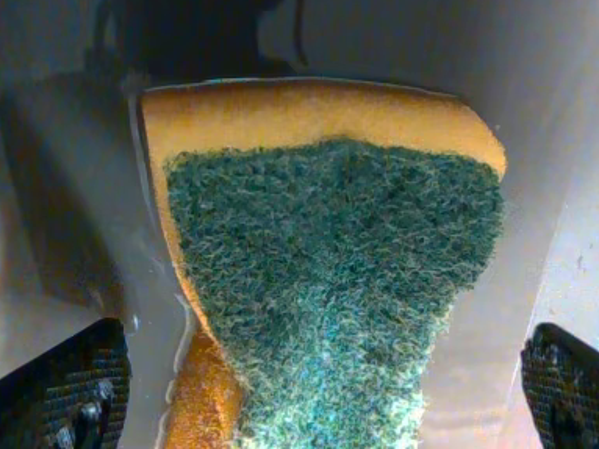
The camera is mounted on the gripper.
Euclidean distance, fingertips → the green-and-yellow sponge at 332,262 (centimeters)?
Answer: Approximately 2.3 cm
